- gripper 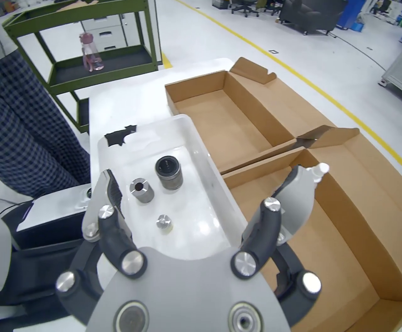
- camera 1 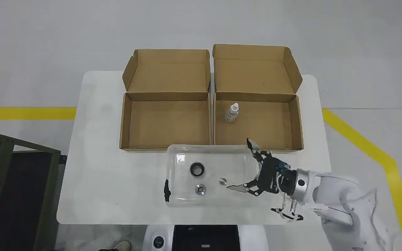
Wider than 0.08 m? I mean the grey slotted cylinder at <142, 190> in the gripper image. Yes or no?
no
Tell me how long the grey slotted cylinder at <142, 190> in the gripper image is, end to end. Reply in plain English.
Judging from the image, the grey slotted cylinder at <142, 190> in the gripper image is about 0.058 m long.
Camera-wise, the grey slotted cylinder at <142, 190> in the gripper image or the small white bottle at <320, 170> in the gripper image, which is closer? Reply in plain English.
The nearer to the camera, of the grey slotted cylinder at <142, 190> in the gripper image and the small white bottle at <320, 170> in the gripper image, is the small white bottle.
